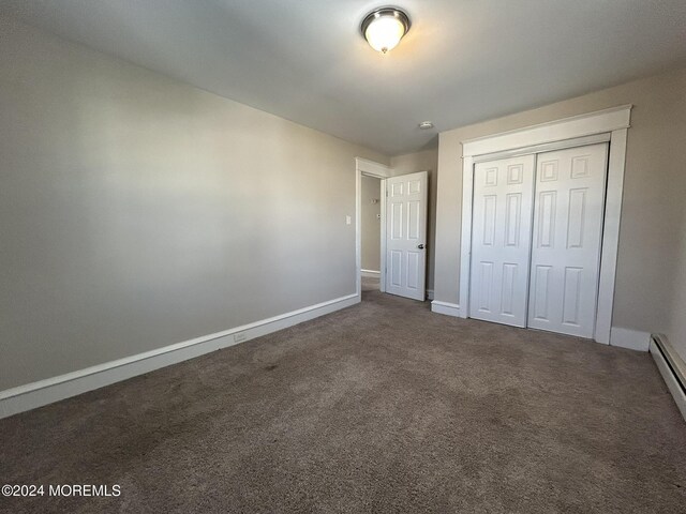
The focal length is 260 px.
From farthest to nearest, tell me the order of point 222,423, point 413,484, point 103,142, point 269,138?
1. point 269,138
2. point 103,142
3. point 222,423
4. point 413,484

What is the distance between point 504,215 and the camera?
3193mm

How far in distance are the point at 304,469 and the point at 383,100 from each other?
3064 mm

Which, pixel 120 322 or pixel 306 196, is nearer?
pixel 120 322

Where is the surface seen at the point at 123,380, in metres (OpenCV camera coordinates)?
(-1.77, 1.00, 2.09)

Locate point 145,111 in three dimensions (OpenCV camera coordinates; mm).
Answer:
(-1636, -1201, 2148)

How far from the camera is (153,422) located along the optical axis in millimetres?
1628

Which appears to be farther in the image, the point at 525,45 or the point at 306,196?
the point at 306,196

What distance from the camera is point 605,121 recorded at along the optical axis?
253 centimetres

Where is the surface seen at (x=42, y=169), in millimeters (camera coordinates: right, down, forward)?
(-2041, -593, 1764)

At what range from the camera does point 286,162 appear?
317 cm

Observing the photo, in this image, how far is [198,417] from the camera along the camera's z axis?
1672 mm

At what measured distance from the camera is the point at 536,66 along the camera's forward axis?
212 centimetres

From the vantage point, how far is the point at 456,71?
2.18 m

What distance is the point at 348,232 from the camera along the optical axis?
4.07 metres

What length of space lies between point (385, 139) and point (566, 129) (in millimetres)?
2106

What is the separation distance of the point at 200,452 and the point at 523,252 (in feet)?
11.6

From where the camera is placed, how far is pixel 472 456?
4.46 feet

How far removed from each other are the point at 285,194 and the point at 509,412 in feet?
9.61

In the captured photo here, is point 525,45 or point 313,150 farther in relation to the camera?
point 313,150

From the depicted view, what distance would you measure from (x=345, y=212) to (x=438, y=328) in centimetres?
208

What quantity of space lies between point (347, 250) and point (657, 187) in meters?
3.31

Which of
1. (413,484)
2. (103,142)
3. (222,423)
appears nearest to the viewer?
(413,484)
